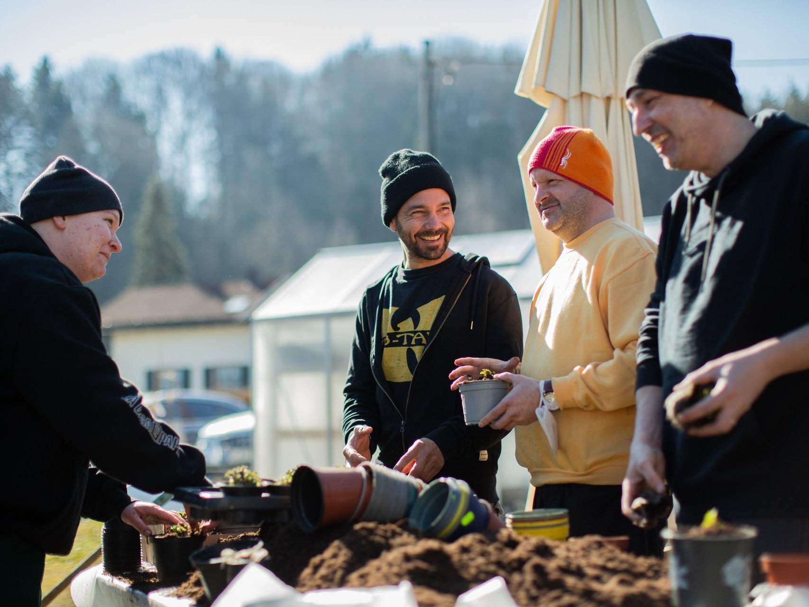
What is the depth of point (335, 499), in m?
2.268
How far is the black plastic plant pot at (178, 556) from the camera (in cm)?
270.9
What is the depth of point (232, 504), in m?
2.402
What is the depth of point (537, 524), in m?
2.172
